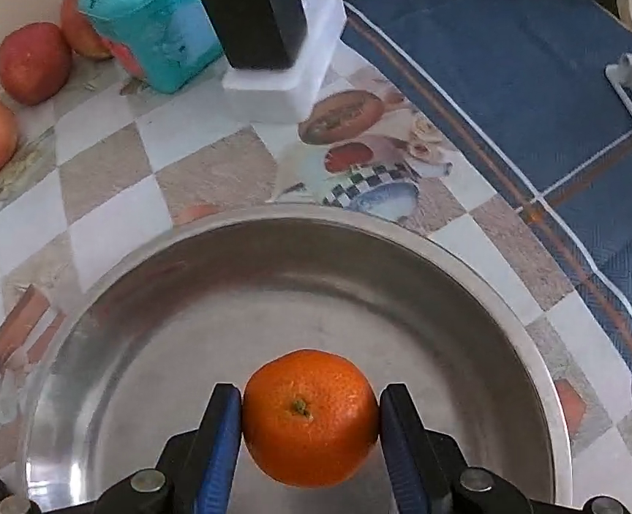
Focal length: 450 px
Query: Tell me the distance between the camera and the spot at pixel x=384, y=321. No need to be exact.
Result: Estimated at 0.19 m.
Query: If I drew a straight line from the spot at pixel x=179, y=456 to the spot at pixel x=384, y=321, how long would it be? No need to be exact.
Result: About 0.12 m.
Query: How far from the camera would you say the spot at pixel x=181, y=488 is? No need to be exact.
Result: I'd estimate 0.07 m.
